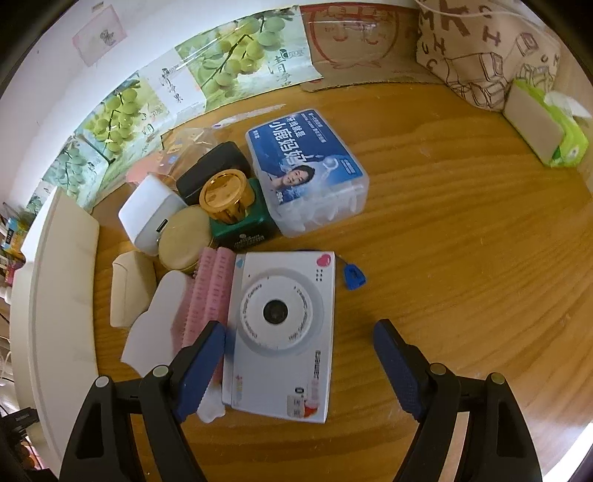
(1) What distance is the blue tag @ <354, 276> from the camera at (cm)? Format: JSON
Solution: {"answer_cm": 12.9}
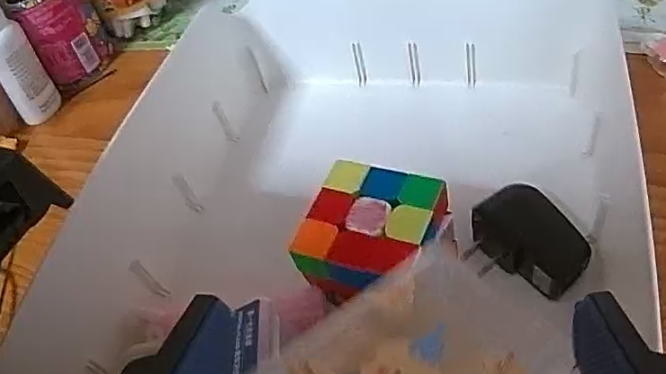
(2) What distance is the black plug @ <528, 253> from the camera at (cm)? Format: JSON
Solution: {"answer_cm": 25.3}
